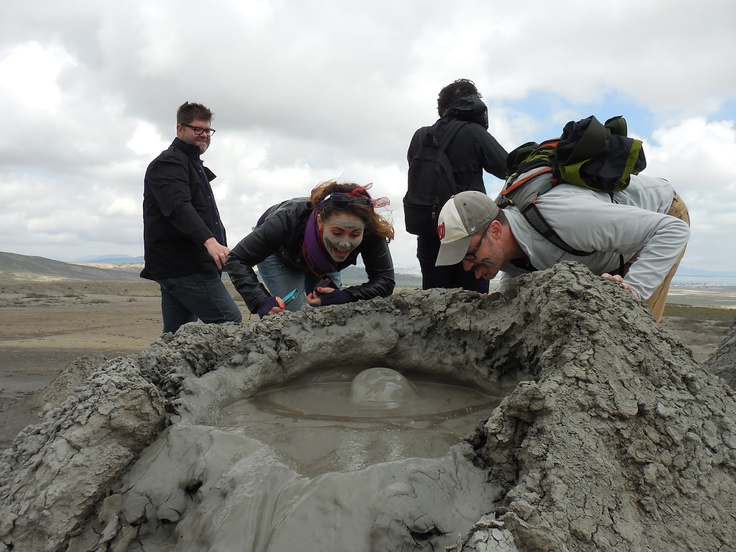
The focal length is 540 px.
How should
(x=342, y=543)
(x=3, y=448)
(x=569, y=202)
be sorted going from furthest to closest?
(x=3, y=448), (x=569, y=202), (x=342, y=543)

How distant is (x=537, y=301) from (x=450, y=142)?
5.08 ft

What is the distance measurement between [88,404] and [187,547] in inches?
24.6

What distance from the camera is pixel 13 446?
1.97 m

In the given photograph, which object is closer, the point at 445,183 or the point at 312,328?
the point at 312,328

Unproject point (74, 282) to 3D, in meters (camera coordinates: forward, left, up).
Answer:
(28.19, 15.40, -0.33)

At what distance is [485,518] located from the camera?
54.6 inches

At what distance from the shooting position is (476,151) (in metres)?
3.28

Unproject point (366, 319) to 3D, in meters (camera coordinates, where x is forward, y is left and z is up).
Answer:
(2.58, 0.01, -0.21)

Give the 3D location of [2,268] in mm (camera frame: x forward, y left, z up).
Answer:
(53702, 36377, 782)

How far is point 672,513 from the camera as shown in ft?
5.19

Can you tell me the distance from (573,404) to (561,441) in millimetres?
145

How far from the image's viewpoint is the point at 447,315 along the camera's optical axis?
252cm

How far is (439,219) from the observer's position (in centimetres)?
244

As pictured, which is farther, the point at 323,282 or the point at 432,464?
the point at 323,282

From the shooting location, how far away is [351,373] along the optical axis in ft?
8.40

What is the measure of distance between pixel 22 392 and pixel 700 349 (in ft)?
29.1

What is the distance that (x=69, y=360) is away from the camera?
286 inches

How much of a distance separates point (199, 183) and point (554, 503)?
2906mm

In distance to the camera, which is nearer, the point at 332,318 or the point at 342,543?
the point at 342,543

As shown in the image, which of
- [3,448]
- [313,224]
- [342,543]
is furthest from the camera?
[3,448]

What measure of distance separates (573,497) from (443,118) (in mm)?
2554

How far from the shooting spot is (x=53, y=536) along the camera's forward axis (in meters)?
1.61
